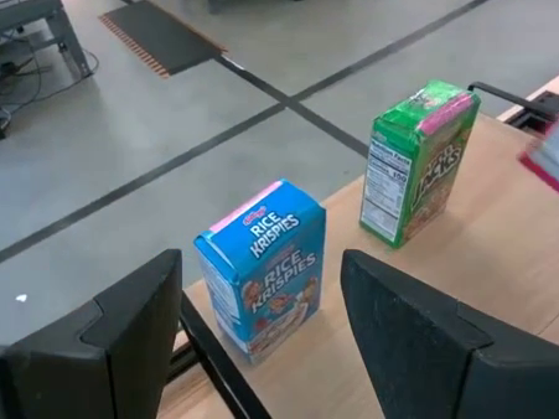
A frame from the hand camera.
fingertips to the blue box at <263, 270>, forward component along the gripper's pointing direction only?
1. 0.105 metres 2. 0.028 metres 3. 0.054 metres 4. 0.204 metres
1.
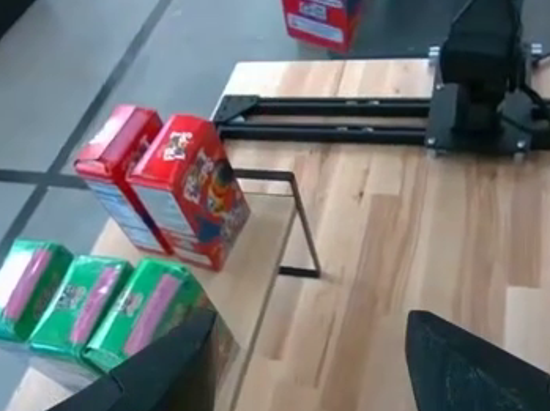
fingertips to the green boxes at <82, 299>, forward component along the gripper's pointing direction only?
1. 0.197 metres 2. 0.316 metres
1.
